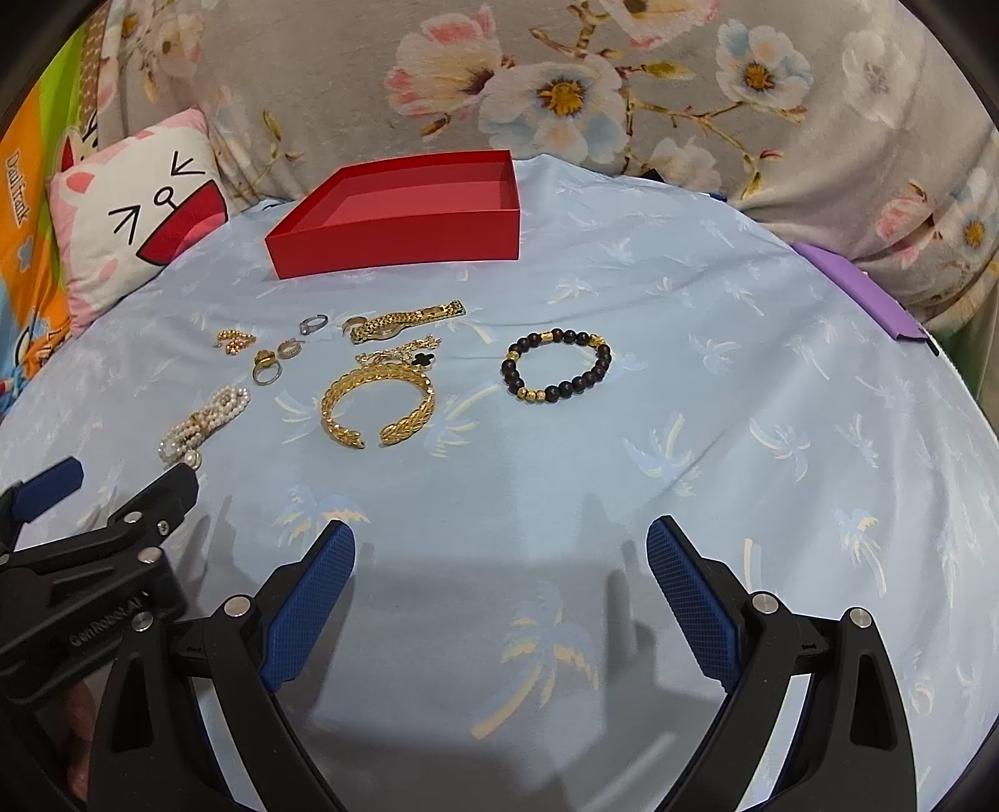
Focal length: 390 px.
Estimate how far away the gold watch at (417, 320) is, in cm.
26.2
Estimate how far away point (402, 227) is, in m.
0.29
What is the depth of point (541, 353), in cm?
22.6
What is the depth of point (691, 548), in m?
0.09
